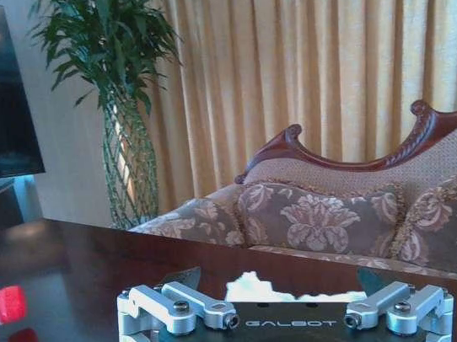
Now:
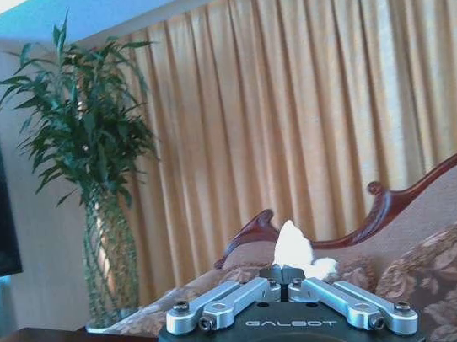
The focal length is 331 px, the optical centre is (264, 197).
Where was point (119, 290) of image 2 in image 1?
[139, 197]
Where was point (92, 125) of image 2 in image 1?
[107, 14]
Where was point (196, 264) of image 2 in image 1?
[217, 178]
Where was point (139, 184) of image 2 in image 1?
[159, 89]
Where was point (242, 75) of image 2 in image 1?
out of view
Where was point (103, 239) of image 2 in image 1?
[122, 145]
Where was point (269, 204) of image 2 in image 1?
[297, 120]
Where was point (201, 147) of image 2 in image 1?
[226, 53]
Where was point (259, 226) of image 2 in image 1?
[285, 141]
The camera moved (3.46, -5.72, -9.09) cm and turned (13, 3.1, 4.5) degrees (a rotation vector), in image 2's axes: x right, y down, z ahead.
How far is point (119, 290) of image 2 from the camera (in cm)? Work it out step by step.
In image 1: (139, 197)
Lens distortion: small
Without the rotation = (139, 197) rotated by (-13, -3.1, -4.5) degrees = (117, 285)
Disparity in y = 285 - 290 = -5 px, too small to triangulate
Depth ≈ 218.1 cm
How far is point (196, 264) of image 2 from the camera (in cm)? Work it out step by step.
In image 1: (217, 178)
Lens distortion: small
Without the rotation = (217, 178) rotated by (-13, -3.1, -4.5) degrees = (199, 258)
Disparity in y = 258 - 264 = -6 px, too small to triangulate
Depth ≈ 258.4 cm
